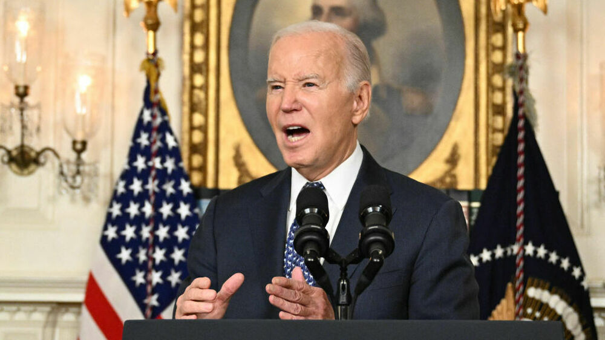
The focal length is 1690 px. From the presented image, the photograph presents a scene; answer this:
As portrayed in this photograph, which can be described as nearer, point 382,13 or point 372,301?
point 372,301

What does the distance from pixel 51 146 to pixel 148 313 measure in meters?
1.48

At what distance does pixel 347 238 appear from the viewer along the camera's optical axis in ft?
17.0

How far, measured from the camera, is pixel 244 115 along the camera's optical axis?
1089 cm

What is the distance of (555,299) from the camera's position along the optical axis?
32.5 feet

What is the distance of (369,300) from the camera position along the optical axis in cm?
494

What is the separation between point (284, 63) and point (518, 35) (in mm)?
5202

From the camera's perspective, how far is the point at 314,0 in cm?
1098

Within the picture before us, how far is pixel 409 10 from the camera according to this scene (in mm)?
11016

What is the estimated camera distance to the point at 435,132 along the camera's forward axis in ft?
35.7

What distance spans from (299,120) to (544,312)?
4874 mm

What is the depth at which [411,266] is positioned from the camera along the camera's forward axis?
5031 mm

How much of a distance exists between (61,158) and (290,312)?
6.95 metres

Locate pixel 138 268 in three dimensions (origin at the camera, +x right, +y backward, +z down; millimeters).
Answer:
(-1000, -10273, 598)

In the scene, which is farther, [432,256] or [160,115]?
[160,115]

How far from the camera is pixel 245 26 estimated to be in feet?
36.0

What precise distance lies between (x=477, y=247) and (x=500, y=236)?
0.15 m

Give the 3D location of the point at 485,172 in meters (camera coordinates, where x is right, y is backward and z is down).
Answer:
(1.17, -10.75, 0.02)

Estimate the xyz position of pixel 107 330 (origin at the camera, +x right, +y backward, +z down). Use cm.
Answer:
(-117, -1011, 96)

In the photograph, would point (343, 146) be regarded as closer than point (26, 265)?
Yes

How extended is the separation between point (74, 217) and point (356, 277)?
19.9 feet
